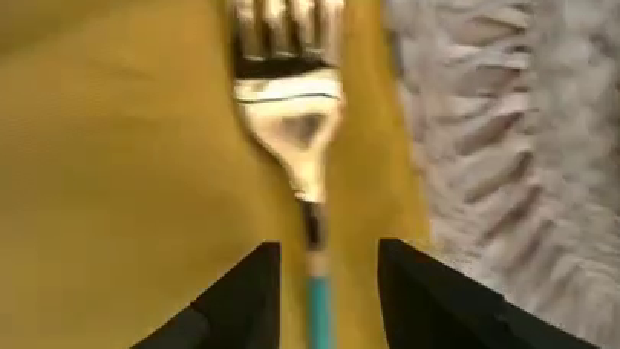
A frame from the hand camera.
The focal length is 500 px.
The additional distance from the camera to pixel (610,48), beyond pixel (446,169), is 1.0 inches.
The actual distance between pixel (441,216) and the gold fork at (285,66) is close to 2.9 inches.
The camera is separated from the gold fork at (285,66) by 4.4 inches.
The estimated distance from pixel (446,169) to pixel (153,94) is 3.5 inches.
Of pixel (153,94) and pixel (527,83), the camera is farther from pixel (527,83).
